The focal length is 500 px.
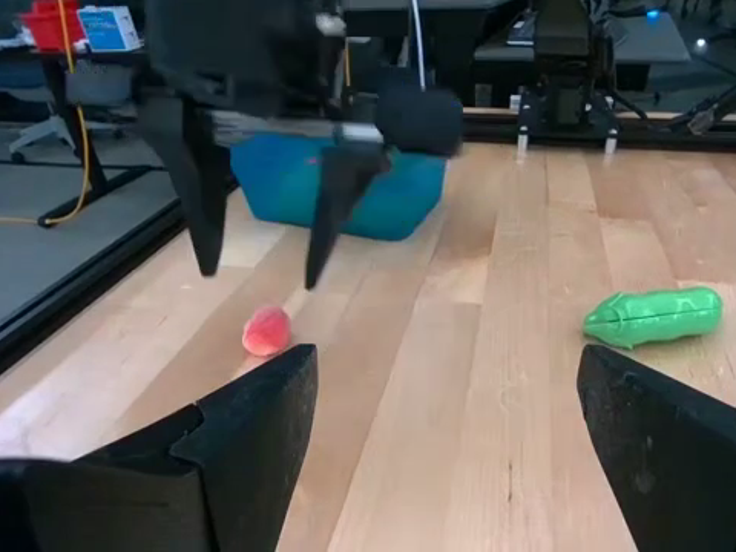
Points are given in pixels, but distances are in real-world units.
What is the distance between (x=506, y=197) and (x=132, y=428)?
1.263ft

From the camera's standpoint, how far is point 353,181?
0.24 meters

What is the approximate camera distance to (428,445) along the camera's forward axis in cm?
24.9

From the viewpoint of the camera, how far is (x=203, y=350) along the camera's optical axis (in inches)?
12.89

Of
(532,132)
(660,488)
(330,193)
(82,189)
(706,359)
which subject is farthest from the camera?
(82,189)

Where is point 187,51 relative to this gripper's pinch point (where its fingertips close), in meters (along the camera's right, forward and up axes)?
(-0.087, 0.088, 0.106)

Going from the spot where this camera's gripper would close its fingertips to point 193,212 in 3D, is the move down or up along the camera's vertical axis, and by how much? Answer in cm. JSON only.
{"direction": "up", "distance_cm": 5.2}

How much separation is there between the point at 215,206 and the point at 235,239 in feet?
0.67

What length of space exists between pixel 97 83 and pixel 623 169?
1.669 feet

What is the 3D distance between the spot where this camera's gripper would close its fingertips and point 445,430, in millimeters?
162

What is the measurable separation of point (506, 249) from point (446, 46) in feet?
2.08

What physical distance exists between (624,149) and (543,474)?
1.644 feet

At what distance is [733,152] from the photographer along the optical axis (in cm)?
55.9

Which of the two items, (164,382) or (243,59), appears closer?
(243,59)

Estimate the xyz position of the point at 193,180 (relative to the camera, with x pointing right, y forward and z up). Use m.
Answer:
(-0.084, 0.249, 0.047)

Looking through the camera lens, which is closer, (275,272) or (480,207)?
(275,272)

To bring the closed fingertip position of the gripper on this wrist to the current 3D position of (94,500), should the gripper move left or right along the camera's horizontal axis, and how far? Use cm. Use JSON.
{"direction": "left", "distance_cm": 4.2}

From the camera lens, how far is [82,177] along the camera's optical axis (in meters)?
2.84

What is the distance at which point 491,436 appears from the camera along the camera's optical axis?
250 millimetres

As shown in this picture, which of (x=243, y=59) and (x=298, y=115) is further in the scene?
(x=298, y=115)

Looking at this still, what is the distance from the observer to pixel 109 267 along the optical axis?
1.340ft

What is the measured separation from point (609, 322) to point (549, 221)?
0.17 m

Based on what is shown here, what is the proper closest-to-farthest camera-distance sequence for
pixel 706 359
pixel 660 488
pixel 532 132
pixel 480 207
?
1. pixel 660 488
2. pixel 706 359
3. pixel 480 207
4. pixel 532 132

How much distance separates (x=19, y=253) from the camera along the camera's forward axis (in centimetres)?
213.0

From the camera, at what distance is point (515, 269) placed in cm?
38.2

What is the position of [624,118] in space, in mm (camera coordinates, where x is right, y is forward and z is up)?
(322, 598, 197)

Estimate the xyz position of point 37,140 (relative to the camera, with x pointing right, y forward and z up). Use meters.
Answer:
(-2.102, 3.324, 0.866)
